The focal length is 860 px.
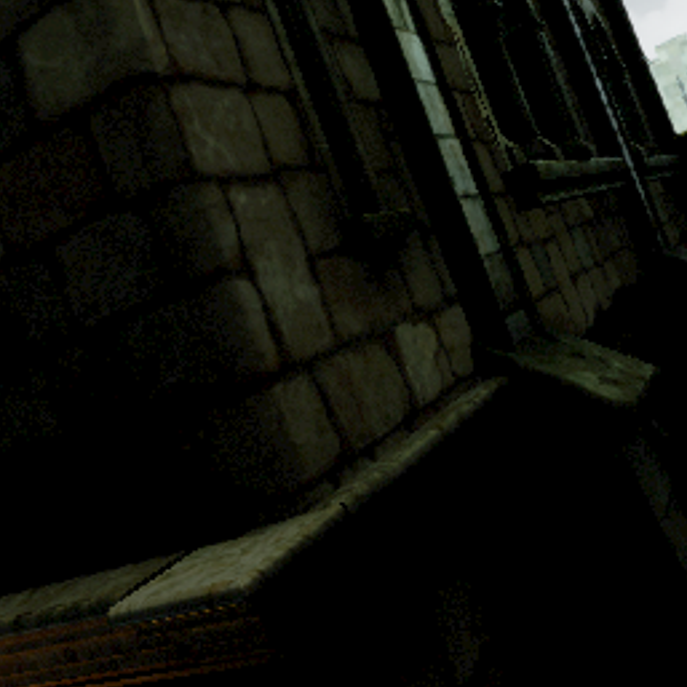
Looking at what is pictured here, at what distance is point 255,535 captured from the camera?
2.38m

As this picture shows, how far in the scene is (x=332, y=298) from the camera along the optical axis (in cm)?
287

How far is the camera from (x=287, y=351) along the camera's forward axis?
2556 millimetres

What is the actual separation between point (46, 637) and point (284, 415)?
0.87 metres

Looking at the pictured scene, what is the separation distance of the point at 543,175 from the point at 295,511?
2665 millimetres

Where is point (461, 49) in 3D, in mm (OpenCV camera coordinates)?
(652, -1640, 4522)

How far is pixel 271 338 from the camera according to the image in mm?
2510

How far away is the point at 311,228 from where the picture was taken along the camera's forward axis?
2.88 meters

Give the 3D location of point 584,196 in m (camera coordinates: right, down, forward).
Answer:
(1.64, -1.03, 5.68)

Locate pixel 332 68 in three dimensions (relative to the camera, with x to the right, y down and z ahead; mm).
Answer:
(-39, -1143, 3381)

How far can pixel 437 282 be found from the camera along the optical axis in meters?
3.62

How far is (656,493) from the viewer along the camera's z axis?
3.85 metres

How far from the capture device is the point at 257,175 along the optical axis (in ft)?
8.82

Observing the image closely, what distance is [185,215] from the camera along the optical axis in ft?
7.81
